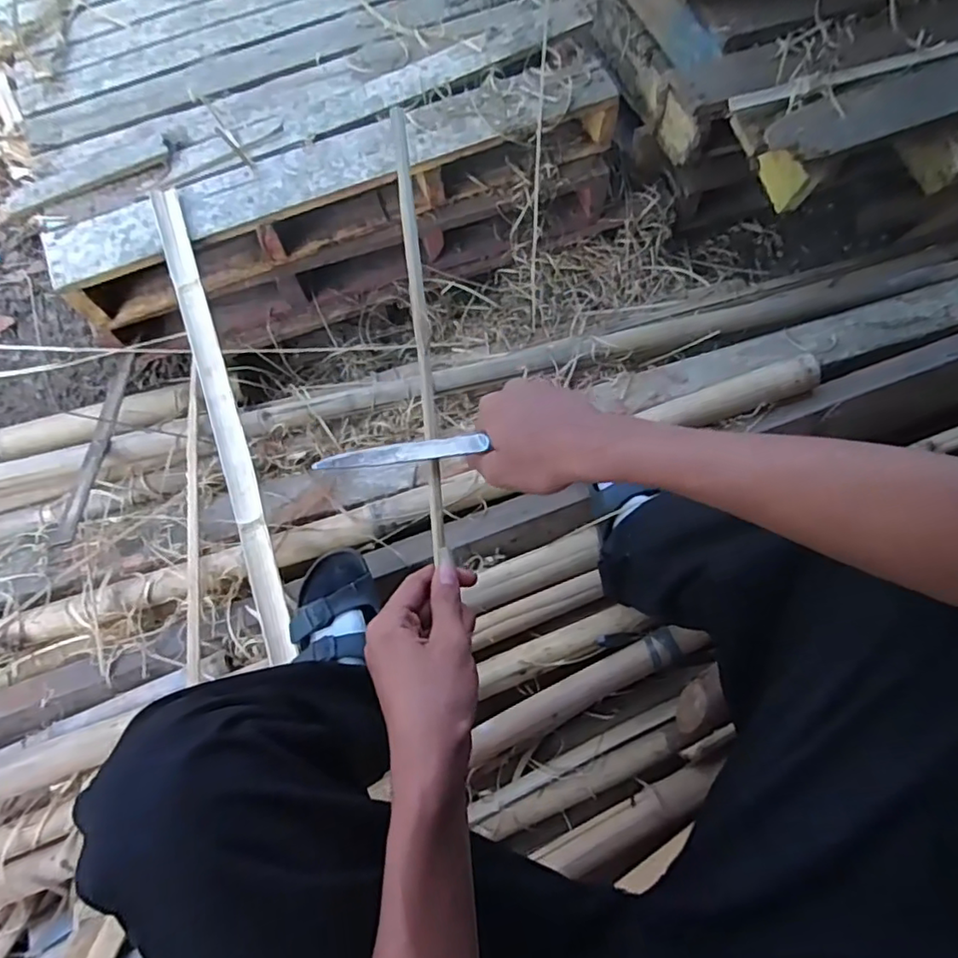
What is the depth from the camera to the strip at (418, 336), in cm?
45.0
